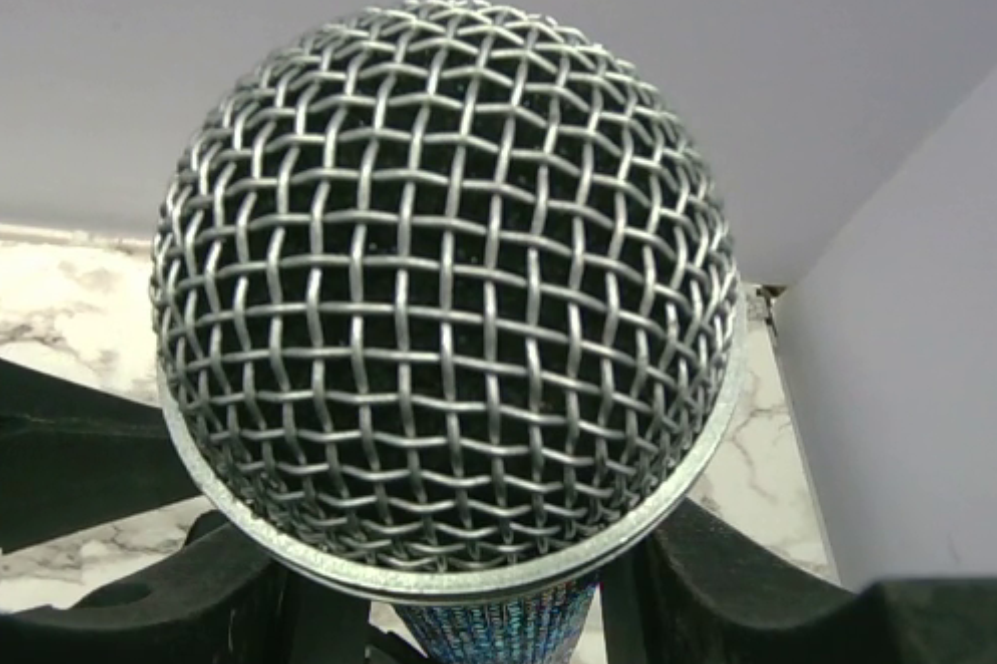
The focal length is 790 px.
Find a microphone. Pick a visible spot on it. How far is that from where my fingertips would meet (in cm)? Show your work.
Where the fingertips would meet: pixel (488, 445), depth ≈ 14.9 cm
Microphone: pixel (450, 317), depth ≈ 6.7 cm
Forward = object depth - fingertip depth = 6.7 - 14.9 = -8.2 cm
Right of the fingertips ≈ 0.0 cm
Down from the fingertips ≈ -2.2 cm
Total distance = √(forward² + right² + down²) = √((-8.2)² + 0.0² + (-2.2)²) = 8.5 cm
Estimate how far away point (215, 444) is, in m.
0.075
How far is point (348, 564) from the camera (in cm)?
7.6
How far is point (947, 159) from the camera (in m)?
0.524
